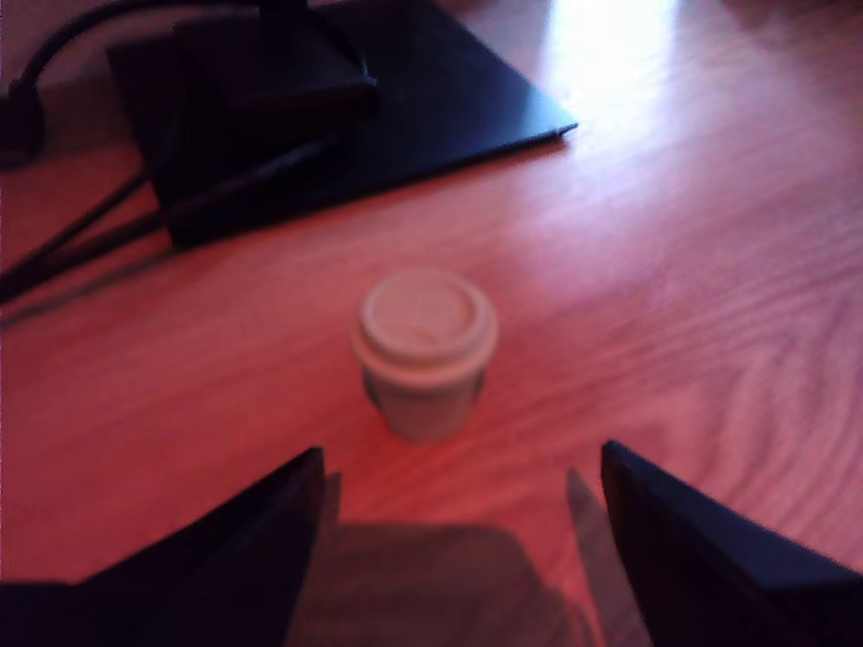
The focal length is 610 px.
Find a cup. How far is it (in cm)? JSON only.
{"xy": [424, 336], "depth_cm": 14.6}
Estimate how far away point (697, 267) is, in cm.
22.1
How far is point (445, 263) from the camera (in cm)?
22.4
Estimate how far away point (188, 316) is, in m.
0.207
